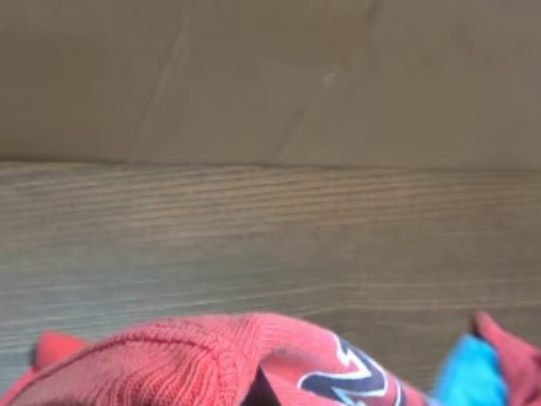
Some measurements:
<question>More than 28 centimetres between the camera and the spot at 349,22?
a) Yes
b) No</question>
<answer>a</answer>
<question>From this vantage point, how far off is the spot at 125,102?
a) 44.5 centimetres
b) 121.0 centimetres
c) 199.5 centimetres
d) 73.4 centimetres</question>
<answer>a</answer>
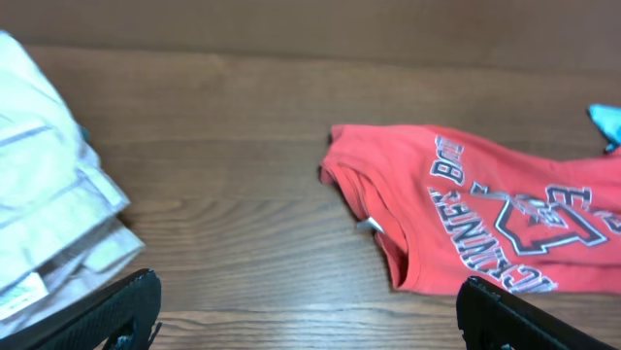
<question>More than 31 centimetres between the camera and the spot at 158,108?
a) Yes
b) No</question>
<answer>a</answer>
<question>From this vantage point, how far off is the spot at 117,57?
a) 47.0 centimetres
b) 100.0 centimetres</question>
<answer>a</answer>
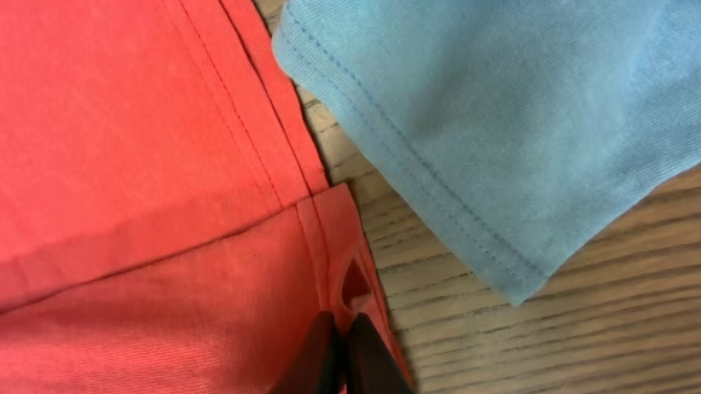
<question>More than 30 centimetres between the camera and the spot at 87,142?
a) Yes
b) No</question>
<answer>b</answer>
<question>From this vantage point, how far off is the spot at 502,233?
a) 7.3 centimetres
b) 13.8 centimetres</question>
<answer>b</answer>
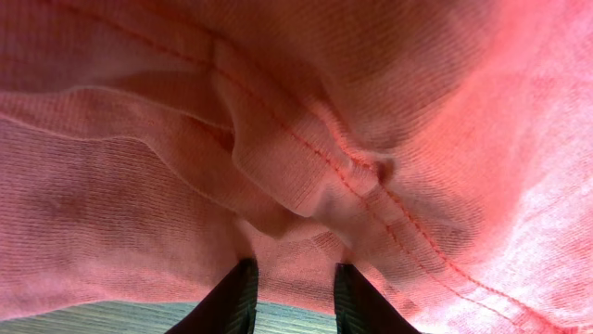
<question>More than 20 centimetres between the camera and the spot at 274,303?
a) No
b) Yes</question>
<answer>a</answer>
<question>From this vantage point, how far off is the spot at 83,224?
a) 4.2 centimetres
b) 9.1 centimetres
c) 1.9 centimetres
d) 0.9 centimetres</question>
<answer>b</answer>
